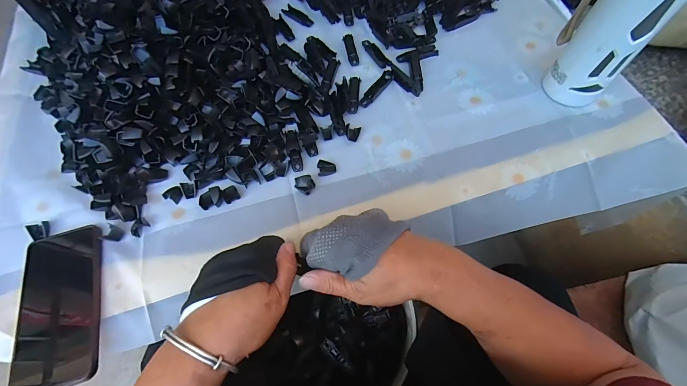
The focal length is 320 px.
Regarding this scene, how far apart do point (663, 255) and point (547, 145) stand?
33.1cm

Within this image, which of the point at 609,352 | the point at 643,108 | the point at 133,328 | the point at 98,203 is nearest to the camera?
the point at 609,352

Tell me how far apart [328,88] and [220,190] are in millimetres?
211

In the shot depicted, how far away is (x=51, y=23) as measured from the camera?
479 millimetres

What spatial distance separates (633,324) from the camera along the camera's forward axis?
0.407m

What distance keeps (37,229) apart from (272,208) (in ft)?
0.917

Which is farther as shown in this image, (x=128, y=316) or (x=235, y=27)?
(x=235, y=27)

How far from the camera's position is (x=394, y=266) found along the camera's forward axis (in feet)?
0.871

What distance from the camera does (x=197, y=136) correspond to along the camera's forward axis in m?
0.419

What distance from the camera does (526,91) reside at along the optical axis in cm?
44.6

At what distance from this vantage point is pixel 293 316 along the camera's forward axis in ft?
1.620

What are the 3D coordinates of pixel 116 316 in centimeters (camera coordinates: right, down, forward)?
(-24.1, 13.2, 33.8)

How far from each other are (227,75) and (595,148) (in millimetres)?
504

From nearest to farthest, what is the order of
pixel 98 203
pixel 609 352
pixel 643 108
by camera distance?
1. pixel 609 352
2. pixel 98 203
3. pixel 643 108

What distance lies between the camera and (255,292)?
0.822ft

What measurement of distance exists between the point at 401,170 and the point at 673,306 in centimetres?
37.3

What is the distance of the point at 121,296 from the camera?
34.8 centimetres

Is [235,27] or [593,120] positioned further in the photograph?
[235,27]

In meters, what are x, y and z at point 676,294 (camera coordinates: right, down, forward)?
(0.417, 0.127, 0.398)

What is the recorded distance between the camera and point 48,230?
0.383 meters

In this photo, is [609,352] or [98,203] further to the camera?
[98,203]

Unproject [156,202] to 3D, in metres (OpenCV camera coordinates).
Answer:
(-0.231, 0.012, 0.394)

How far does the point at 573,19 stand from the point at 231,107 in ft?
1.459
